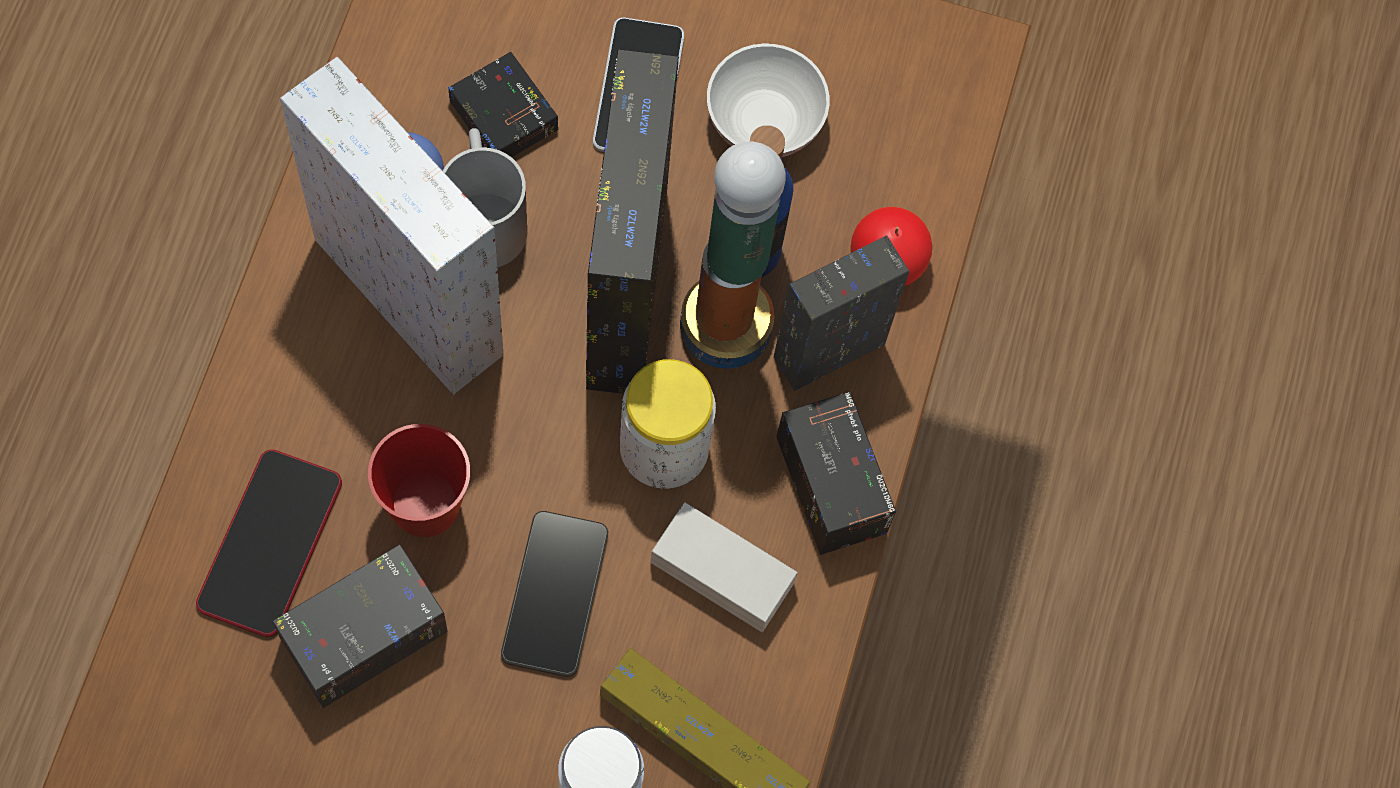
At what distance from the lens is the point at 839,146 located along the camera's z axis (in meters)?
2.315

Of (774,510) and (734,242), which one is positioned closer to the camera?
(734,242)

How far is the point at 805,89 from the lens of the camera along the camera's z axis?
7.587 feet

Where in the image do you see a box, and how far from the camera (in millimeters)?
(504,106), 2279 millimeters

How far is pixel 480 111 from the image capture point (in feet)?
7.466

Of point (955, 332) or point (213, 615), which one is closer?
point (213, 615)

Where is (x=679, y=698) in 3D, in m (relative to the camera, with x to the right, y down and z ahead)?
(-0.018, 0.261, 2.086)

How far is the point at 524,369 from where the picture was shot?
2223 millimetres

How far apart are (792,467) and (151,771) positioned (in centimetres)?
61.6

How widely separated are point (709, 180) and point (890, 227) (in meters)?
0.191

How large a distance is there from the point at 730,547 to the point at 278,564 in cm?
39.7

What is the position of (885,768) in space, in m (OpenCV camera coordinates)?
(0.227, 0.457, 2.974)

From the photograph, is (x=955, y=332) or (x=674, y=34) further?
(x=955, y=332)

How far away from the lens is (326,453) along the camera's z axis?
2186mm

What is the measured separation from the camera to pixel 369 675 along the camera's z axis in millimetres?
2104

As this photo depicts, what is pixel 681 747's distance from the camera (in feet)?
6.812

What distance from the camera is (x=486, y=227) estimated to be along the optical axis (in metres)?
1.953

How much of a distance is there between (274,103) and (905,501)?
989mm
